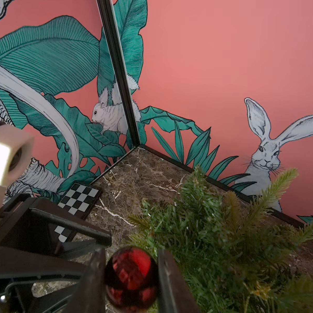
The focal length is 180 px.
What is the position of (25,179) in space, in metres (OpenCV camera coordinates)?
(-0.464, 0.076, 0.554)

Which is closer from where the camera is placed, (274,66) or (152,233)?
(152,233)

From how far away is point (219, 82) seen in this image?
50.3cm

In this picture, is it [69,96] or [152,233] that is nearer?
[152,233]

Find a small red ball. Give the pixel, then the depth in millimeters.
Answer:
[131,279], 76 millimeters

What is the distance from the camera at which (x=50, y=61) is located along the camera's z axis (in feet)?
1.656

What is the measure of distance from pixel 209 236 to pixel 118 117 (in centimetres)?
70.3

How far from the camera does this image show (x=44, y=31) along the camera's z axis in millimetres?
470

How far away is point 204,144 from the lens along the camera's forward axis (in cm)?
64.5

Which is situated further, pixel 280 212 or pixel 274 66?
pixel 280 212

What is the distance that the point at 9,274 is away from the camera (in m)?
0.093

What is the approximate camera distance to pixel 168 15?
49.1 cm

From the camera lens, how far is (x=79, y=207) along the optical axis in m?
0.612

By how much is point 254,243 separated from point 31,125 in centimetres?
62.4

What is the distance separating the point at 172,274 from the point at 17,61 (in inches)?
24.12

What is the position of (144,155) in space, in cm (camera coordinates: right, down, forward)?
(-6.3, -0.5, 82.3)

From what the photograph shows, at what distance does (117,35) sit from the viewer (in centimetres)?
63.0

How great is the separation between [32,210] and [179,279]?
14.0 centimetres
